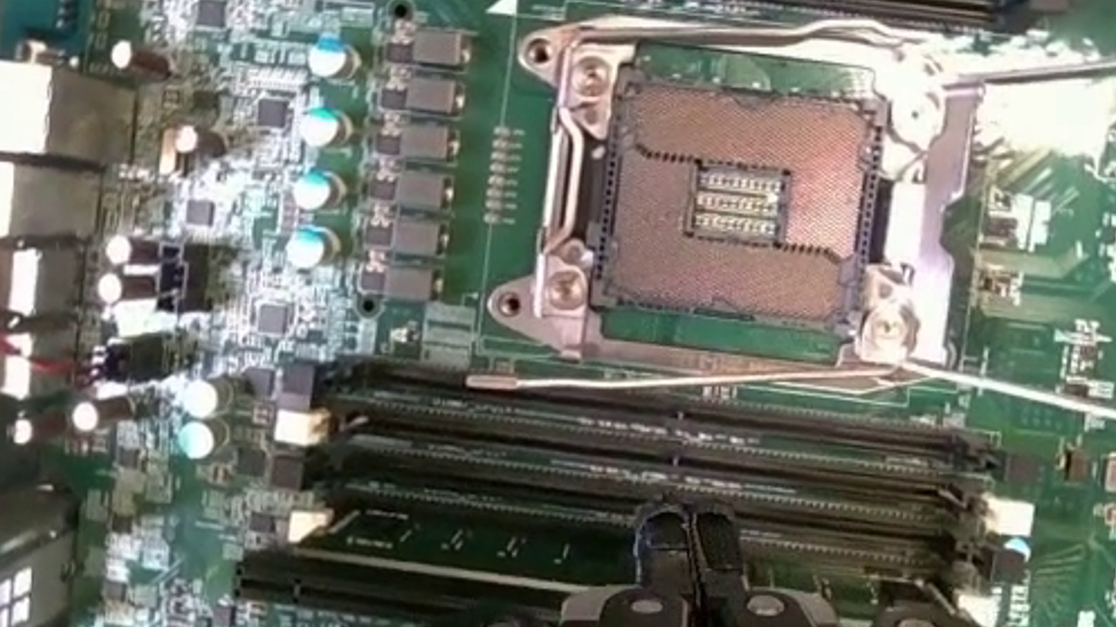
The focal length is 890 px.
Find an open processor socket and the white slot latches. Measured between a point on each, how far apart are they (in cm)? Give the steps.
Open processor socket: pixel (724, 198), depth ~ 19.4 cm
White slot latches: pixel (1007, 520), depth ~ 17.8 cm
Difference in the image plane ~ 8.7 cm
Depth difference = 19.4 - 17.8 = 1.6 cm
Total distance = sqrt(difference in the image plane**2 + depth difference**2) = sqrt(8.7**2 + 1.6**2) = 8.8 cm
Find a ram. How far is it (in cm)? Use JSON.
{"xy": [513, 549], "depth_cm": 18.7}
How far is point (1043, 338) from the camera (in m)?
0.193
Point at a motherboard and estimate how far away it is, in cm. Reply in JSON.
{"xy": [176, 70], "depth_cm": 19.9}
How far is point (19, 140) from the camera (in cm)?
17.1
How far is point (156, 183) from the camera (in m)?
0.200
